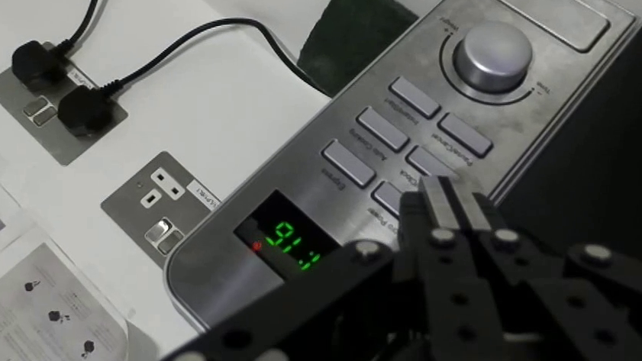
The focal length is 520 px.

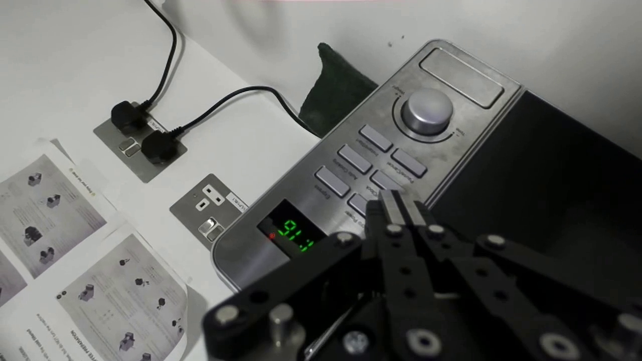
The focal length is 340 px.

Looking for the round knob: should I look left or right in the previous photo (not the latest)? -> right
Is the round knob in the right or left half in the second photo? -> right
